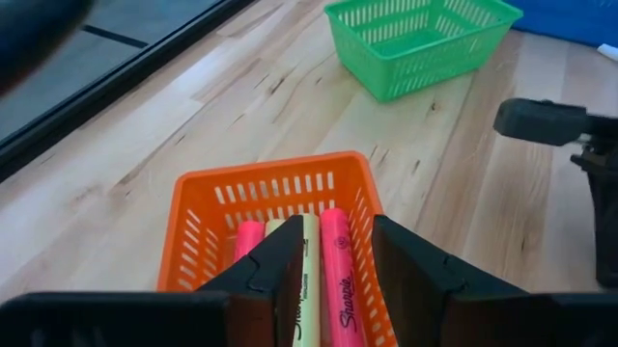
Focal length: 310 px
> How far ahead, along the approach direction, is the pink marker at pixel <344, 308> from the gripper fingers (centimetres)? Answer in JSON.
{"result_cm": 3.8}
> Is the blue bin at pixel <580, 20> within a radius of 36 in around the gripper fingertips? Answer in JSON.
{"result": true}
